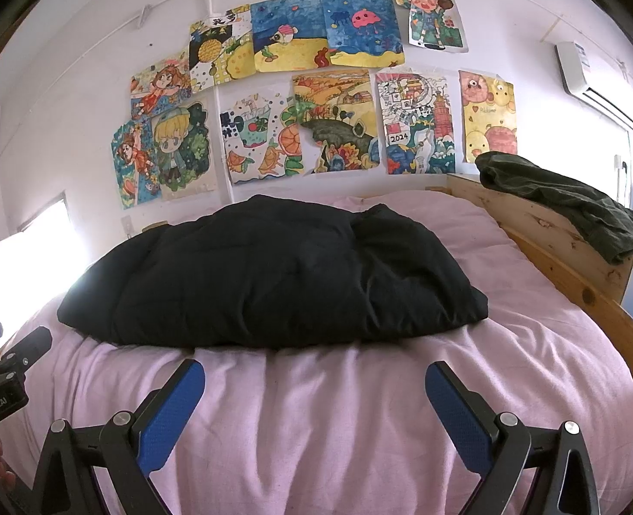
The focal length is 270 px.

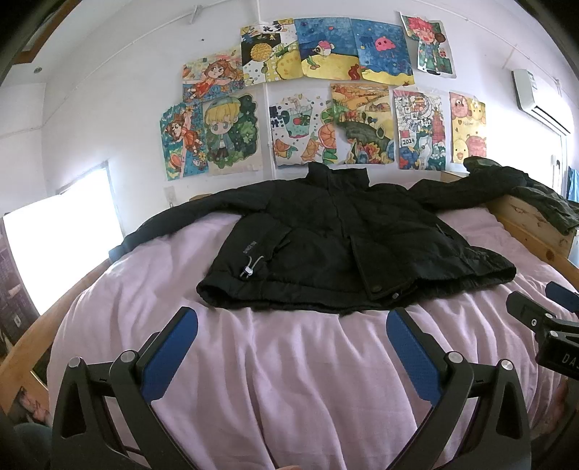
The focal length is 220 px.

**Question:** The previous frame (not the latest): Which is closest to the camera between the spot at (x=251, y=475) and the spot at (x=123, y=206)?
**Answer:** the spot at (x=251, y=475)

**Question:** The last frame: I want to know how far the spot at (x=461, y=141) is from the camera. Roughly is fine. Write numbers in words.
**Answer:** seven hundred thirty-eight millimetres

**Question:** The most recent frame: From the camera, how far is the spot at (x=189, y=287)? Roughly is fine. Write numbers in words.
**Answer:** two hundred seventy-eight millimetres

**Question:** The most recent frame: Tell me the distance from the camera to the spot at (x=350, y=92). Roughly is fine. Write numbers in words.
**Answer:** seven hundred thirty-eight millimetres

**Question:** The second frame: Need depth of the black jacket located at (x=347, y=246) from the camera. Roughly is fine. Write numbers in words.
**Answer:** three hundred fifty-six millimetres

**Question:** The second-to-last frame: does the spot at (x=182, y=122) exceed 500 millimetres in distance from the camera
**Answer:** yep

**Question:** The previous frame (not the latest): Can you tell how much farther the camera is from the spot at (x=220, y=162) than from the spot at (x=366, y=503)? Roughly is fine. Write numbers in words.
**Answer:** seven hundred thirty-seven millimetres

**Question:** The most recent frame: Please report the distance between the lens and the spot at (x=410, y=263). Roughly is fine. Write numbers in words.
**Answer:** two hundred sixty millimetres

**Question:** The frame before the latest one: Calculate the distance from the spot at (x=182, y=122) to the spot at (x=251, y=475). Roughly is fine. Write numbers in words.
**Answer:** one thousand thirteen millimetres

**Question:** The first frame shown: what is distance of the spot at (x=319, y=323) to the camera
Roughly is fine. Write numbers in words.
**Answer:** two hundred eleven millimetres

